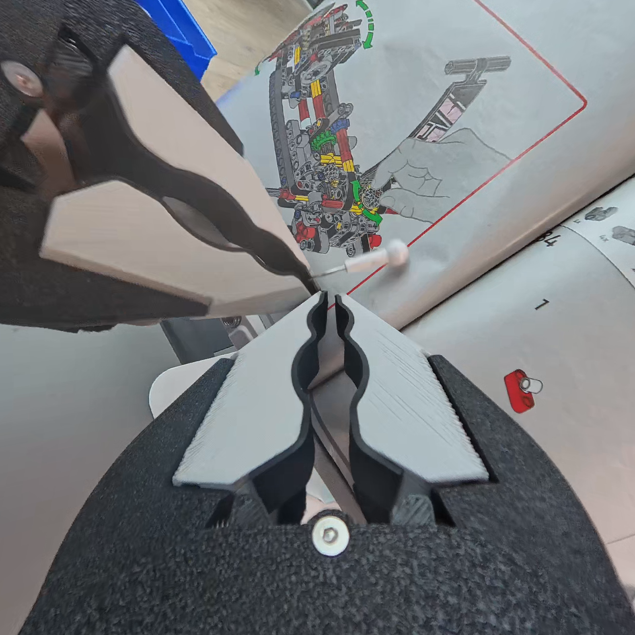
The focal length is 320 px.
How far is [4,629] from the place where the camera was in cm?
18.5

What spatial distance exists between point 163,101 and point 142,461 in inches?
3.72

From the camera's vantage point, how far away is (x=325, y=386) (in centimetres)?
15.7

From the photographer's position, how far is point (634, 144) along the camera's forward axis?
0.113 metres

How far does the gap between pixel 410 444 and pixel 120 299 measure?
7.7 centimetres

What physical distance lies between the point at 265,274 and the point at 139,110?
56mm

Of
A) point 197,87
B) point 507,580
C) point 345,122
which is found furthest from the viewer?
point 345,122

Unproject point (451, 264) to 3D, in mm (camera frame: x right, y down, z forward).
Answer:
(55, -21, 131)

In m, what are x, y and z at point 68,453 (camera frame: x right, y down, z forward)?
(-0.177, 0.098, 0.238)

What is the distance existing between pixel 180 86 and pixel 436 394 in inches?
4.50

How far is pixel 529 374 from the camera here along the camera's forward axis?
0.402ft

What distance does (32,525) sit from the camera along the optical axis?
0.211 m

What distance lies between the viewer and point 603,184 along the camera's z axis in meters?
0.119

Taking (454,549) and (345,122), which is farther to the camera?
(345,122)

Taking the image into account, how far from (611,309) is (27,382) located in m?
0.349

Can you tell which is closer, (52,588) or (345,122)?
(52,588)

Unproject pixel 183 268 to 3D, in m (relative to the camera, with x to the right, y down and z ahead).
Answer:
(-0.038, -0.014, 0.095)

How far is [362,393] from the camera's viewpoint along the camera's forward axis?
88 millimetres

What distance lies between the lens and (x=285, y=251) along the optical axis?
12.9cm

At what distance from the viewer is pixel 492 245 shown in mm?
127

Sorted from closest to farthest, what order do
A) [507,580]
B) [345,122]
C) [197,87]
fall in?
[507,580]
[197,87]
[345,122]

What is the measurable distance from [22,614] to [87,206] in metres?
0.255

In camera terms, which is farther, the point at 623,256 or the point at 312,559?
the point at 623,256
